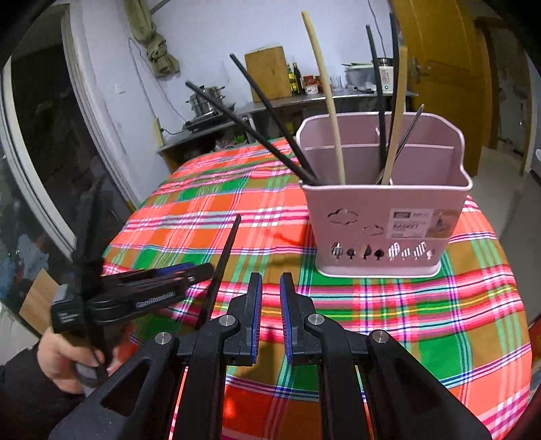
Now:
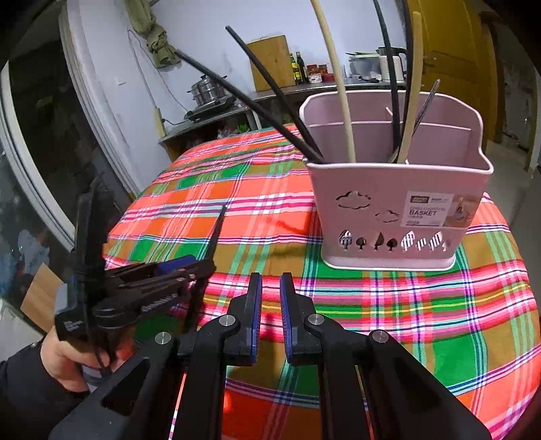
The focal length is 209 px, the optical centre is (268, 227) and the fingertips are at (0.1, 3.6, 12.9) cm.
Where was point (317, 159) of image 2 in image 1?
[310, 181]
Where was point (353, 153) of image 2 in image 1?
[343, 175]
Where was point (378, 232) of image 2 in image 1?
[366, 244]
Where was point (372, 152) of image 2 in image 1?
[361, 172]
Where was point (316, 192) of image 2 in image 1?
[310, 210]
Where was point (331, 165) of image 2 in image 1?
[323, 187]
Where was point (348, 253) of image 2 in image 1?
[340, 263]
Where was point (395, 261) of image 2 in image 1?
[382, 269]
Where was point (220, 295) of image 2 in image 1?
[223, 301]
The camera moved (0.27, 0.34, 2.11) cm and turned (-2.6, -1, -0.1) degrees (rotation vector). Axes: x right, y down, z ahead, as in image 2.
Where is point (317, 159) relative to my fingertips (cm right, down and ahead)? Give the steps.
Match in image 1: (310, 181)
Lens distortion: too large to triangulate
Estimated depth ≈ 13.1 cm
Right of the camera ≈ 3.2 cm
Down from the camera ≈ -4.5 cm
Offset = (right, down, depth) - fingertips = (3.2, -4.5, 13.1) - (0.1, 3.6, 12.9) = (3.1, -8.1, 0.2) cm
Is that point where the fingertips would close? no
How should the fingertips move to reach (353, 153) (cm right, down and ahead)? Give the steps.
Match in image 1: (343, 175)
Lens distortion: too large to triangulate
Estimated depth ≈ 14.3 cm
Right of the camera ≈ 6.5 cm
Down from the camera ≈ -5.6 cm
Offset = (right, down, depth) - fingertips = (6.5, -5.6, 14.3) - (0.1, 3.6, 12.9) = (6.4, -9.2, 1.4) cm
Is that point where the fingertips would close? no
